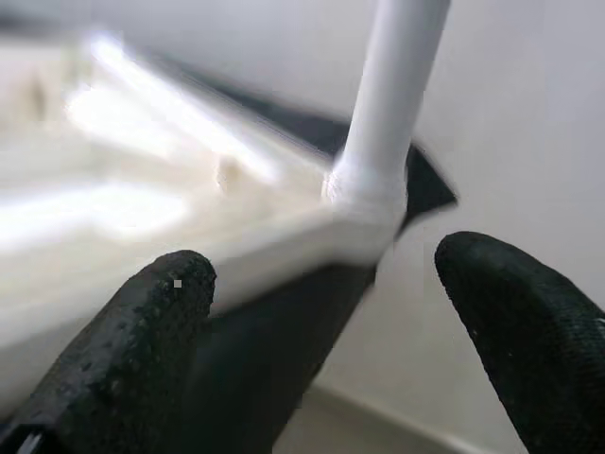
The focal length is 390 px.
(1) Quick one: depth of the spot at (481, 316) in cm?
Solution: ~8.3 centimeters
(2) In this photo, does the spot at (513, 369) lie less than 3 centimeters from the point the shot was taken from?
Solution: nope
(3) Does the spot at (524, 401) fall at a range of less than 4.2 centimeters from the camera?
Solution: nope
(4) Can you tell how far the spot at (524, 288) is from the camera in cm?
Solution: ~7.1 centimeters
(5) How far is the spot at (513, 369) to the spot at (591, 423) in cm?
Solution: ~1.5 centimeters
(6) Could you estimate how far the spot at (591, 423) is from the camera in cm?
Solution: ~5.9 centimeters
(7) What's the extra depth of the spot at (426, 423) beyond the spot at (488, 311) in cm?
Solution: ~71.4 centimeters
(8) Calculate the distance from the spot at (524, 288) to the spot at (524, 401). Measure in cm.
Solution: ~2.1 centimeters
